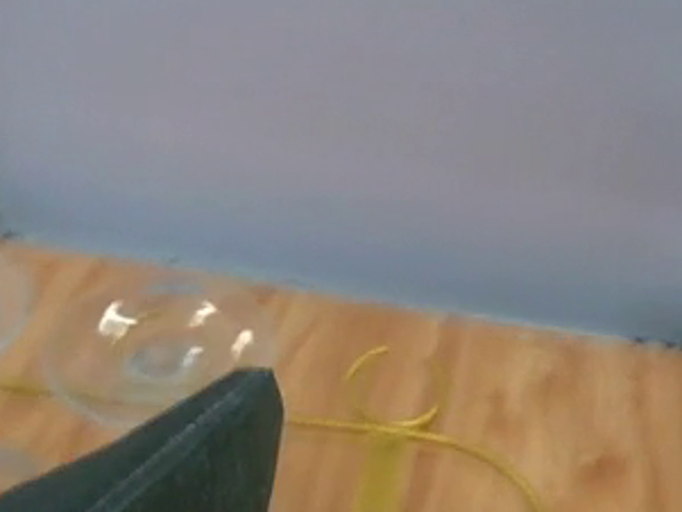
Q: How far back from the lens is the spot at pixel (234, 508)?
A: 13.1 cm.
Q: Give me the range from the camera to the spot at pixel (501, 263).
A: 93.8 cm.
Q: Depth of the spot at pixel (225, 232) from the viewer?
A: 98.6 cm.
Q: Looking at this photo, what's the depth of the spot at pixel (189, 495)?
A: 11.4 cm.
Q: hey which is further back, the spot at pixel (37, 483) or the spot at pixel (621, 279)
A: The spot at pixel (621, 279).
